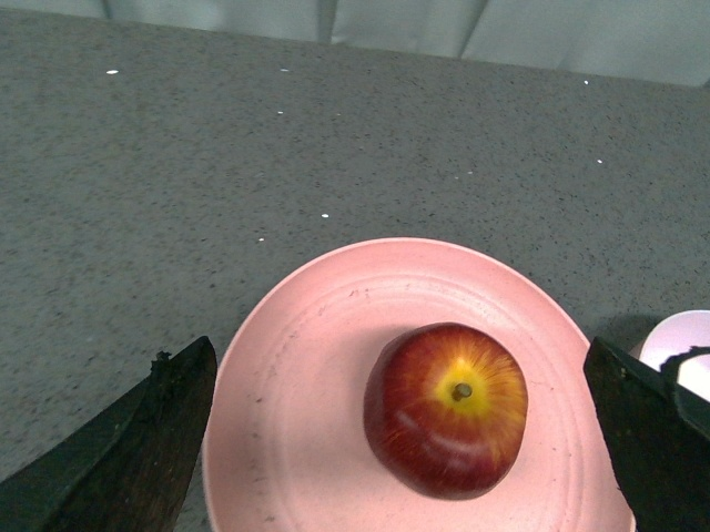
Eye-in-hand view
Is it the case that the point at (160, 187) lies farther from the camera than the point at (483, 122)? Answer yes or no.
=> no
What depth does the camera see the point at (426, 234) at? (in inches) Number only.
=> 12.7
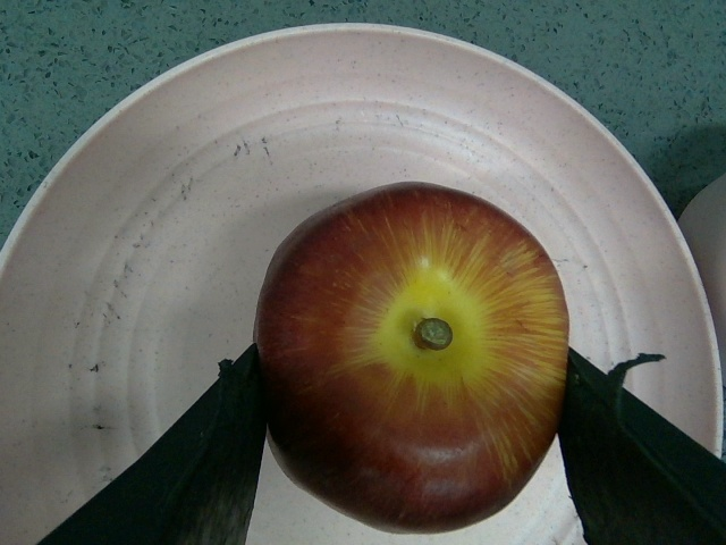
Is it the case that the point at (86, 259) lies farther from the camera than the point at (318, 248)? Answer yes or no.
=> yes
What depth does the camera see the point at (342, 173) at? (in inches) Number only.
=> 6.3
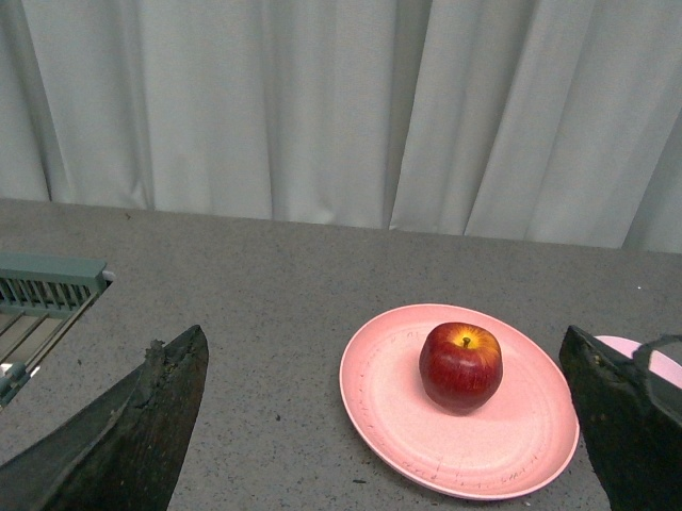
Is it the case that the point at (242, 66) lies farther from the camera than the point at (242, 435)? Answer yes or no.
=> yes
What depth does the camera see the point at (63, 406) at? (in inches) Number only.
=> 16.0
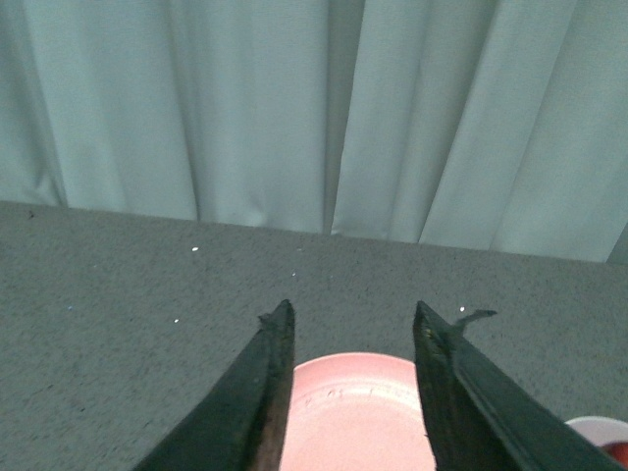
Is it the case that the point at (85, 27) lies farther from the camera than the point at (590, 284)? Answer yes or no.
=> no
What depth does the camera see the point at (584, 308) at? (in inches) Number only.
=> 18.7
